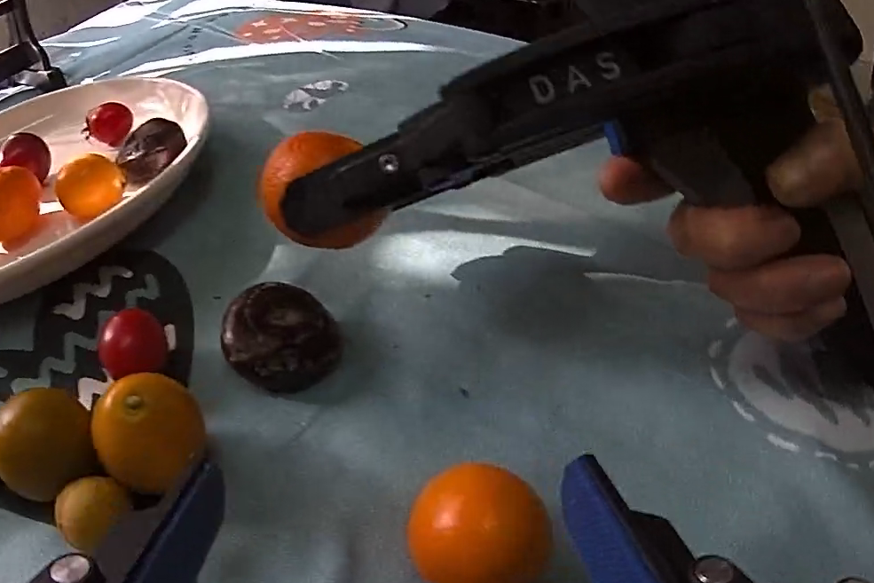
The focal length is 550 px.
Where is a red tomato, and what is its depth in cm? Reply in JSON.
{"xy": [132, 343], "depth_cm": 18.1}
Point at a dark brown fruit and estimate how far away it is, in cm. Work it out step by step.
Pixel: (280, 340)
Endpoints: (237, 296), (320, 380)
Apparent size = sqrt((320 - 237)^2 + (380 - 296)^2) = 118 px
Physical size: about 4.3 cm
Distance = focal length * physical size / apparent size = 550 * 4.3 / 118 = 20.0 cm
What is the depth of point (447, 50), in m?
0.44
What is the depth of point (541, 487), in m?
0.16
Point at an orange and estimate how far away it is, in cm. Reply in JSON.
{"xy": [477, 531], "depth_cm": 11.6}
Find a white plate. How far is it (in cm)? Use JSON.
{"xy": [63, 243], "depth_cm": 19.8}
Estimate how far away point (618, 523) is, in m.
0.09
